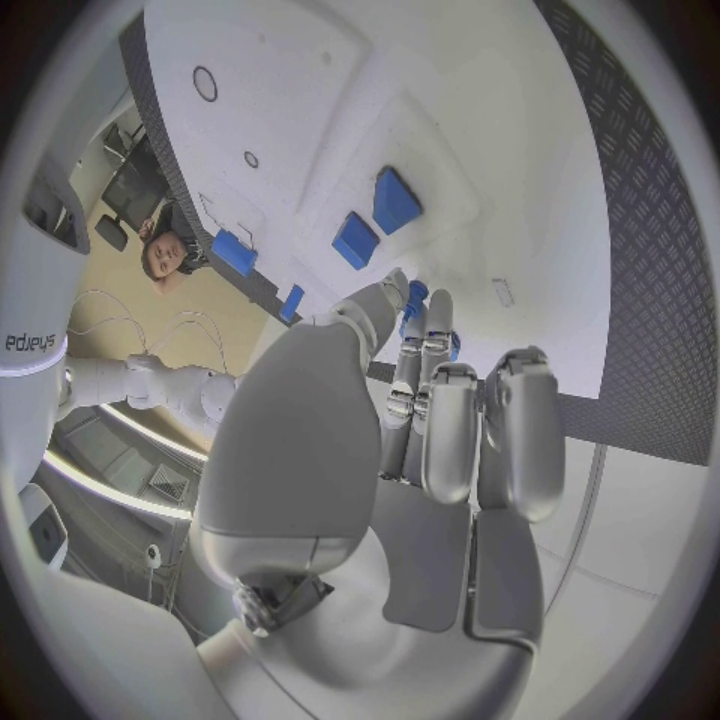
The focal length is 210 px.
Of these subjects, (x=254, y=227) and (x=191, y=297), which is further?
(x=191, y=297)

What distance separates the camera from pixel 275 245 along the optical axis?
0.203 metres

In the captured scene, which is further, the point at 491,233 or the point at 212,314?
the point at 212,314

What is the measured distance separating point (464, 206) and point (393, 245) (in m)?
0.046

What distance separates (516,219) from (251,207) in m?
0.201

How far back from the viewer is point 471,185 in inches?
2.66

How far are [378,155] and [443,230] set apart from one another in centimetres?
4.2

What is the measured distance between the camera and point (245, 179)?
0.121 metres

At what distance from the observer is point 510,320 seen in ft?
0.388

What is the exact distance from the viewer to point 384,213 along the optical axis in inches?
3.02

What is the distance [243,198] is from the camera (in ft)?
0.481

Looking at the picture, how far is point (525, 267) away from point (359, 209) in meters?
0.093

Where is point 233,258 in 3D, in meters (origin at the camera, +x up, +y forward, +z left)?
(0.111, 0.229, 0.174)

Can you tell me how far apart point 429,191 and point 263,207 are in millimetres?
147

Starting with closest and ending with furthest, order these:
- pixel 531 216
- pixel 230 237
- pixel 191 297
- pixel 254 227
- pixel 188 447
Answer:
pixel 531 216 < pixel 254 227 < pixel 230 237 < pixel 191 297 < pixel 188 447

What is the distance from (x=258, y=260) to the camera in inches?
10.66

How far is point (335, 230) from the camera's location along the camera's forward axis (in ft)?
0.425

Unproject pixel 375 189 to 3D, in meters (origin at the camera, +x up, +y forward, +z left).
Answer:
(0.062, 0.080, -0.006)

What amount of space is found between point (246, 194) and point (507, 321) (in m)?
0.225

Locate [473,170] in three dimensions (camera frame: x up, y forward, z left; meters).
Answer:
(0.062, 0.062, -0.045)

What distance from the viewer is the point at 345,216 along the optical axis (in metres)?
0.112

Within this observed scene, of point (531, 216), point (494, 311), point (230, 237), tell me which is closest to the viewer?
point (531, 216)

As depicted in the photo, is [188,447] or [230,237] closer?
[230,237]
